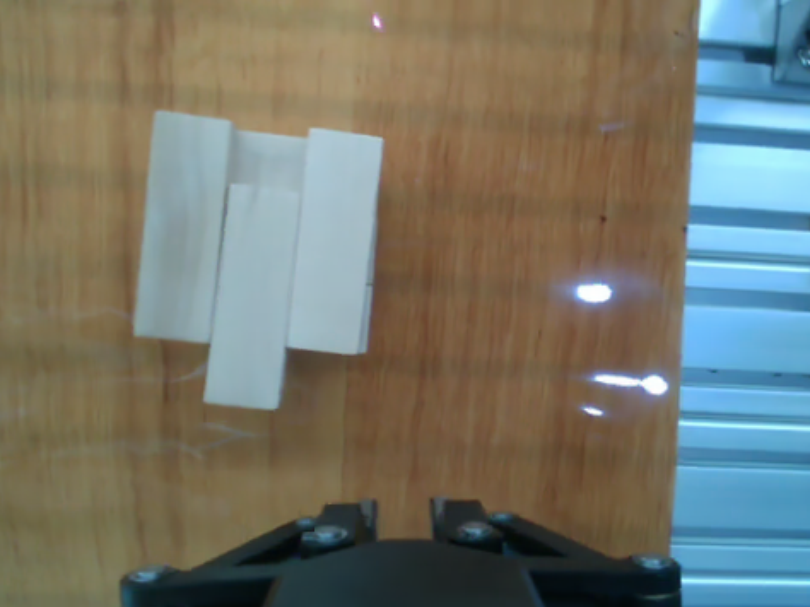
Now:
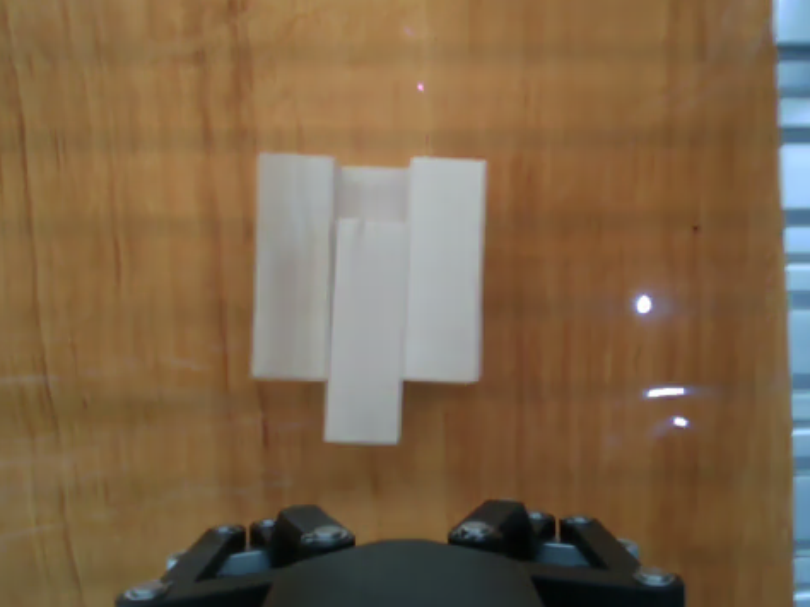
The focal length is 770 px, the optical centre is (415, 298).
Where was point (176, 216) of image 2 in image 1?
[87, 167]
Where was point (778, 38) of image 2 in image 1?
[700, 35]
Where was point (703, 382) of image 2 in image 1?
[597, 368]
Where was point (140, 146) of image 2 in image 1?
[54, 93]
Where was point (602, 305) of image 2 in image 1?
[507, 287]
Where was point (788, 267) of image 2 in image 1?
[688, 263]
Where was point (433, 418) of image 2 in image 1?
[336, 386]
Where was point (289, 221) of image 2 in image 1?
[180, 183]
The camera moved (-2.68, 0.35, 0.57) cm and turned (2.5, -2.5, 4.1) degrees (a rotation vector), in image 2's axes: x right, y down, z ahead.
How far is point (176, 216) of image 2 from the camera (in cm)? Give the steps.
Same point in image 1: (87, 167)
Lens distortion: small
With the camera's turn undone = (87, 167) rotated by (-2.5, 2.5, -4.1) degrees = (121, 225)
Shift in x = 121 - 176 = -55 px
Pixels from centre = 121 - 415 = -294 px
Depth = (focal length * move right - pixels from centre * move ahead) / shift = (770 * (-2.68) - (-294) * 0.57) / (-55) = (-2063.6 - (-167.58)) / (-55) = -1896.02 / (-55) = 34.5 cm
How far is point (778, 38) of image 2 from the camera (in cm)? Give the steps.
Same point in image 1: (700, 35)
Lens distortion: small
With the camera's turn undone = (700, 35) rotated by (-2.5, 2.5, -4.1) degrees = (716, 47)
Shift in x = 716 - 778 = -62 px
Pixels from centre = 716 - 415 = 301 px
Depth = (focal length * move right - pixels from centre * move ahead) / shift = (770 * (-2.68) - 301 * 0.57) / (-62) = (-2063.6 - 171.57) / (-62) = -2235.17 / (-62) = 36.1 cm
